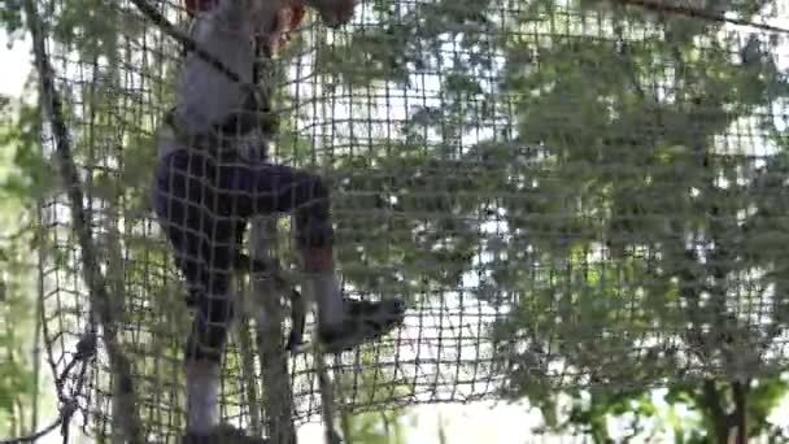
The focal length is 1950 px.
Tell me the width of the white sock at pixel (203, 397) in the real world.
0.08m
